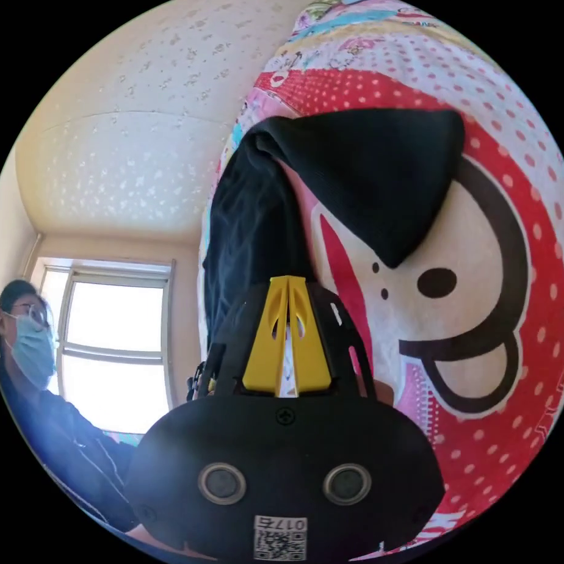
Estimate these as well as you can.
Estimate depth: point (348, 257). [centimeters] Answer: 12.6 centimeters.
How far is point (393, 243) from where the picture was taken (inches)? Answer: 3.5 inches.
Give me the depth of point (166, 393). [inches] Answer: 42.2 inches.
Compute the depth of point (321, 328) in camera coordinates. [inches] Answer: 3.1 inches.
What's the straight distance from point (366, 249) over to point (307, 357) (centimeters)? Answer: 8.6 centimeters.
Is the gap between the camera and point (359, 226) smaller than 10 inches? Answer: Yes.
